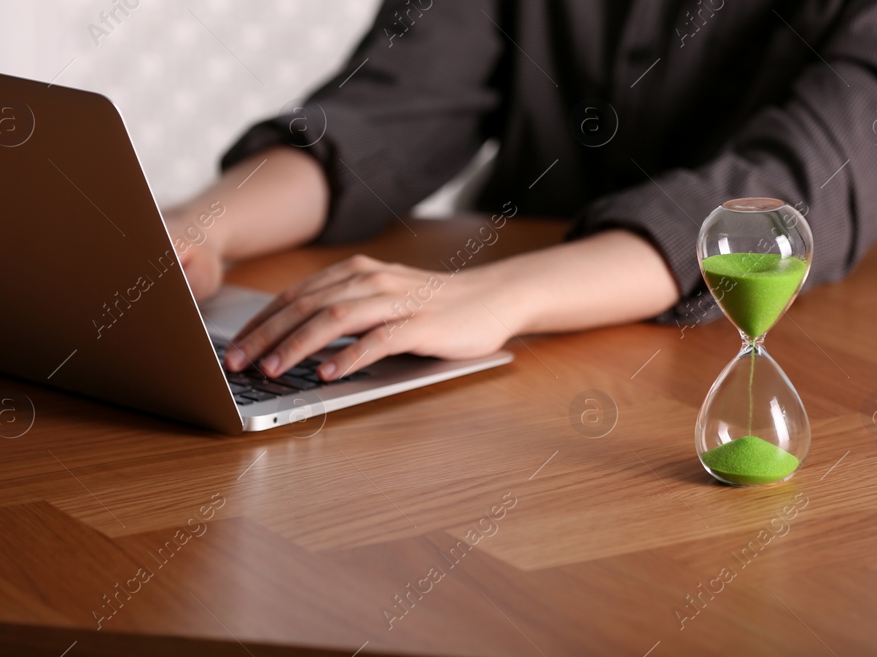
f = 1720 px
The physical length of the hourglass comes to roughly 4.7 in.
